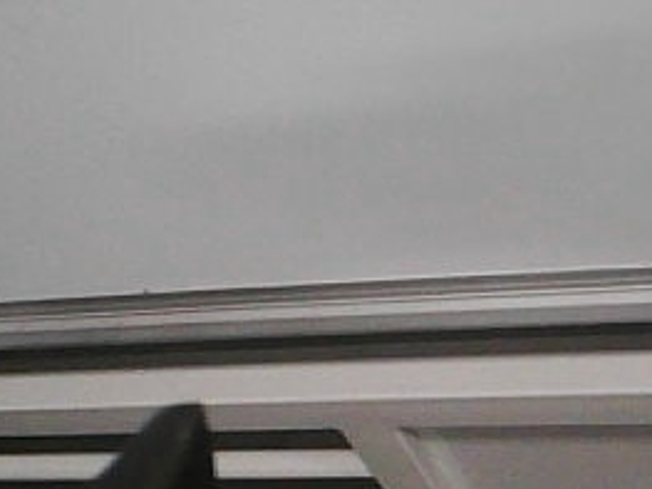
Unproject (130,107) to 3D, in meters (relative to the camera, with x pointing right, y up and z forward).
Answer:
(-0.046, 0.033, 0.294)

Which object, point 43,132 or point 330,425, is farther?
point 330,425

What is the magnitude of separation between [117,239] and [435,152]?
3.97 inches

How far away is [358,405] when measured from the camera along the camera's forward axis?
0.383m

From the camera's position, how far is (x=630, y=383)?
0.344 metres

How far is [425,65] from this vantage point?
263mm

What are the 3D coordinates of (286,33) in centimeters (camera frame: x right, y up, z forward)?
(-0.9, 4.6, 26.3)

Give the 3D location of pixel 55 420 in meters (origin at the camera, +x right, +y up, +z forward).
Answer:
(-0.091, -0.059, 0.431)

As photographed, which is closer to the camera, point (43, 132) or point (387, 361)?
point (43, 132)

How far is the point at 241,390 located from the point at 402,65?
0.547ft

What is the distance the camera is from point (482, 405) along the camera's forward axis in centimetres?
36.8

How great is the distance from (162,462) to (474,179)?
0.652 ft

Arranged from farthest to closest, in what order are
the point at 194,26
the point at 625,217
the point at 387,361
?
1. the point at 387,361
2. the point at 625,217
3. the point at 194,26

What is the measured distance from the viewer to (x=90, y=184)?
0.322 meters

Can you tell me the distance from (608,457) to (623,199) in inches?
5.56

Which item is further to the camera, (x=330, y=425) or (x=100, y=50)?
(x=330, y=425)

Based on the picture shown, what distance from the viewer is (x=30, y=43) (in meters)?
0.282

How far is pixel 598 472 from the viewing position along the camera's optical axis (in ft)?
1.342

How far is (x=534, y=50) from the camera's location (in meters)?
0.253

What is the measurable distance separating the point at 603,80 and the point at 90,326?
0.609ft

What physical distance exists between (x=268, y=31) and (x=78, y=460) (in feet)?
0.859

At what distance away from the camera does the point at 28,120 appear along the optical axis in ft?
0.999

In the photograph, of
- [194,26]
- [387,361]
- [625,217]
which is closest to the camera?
[194,26]
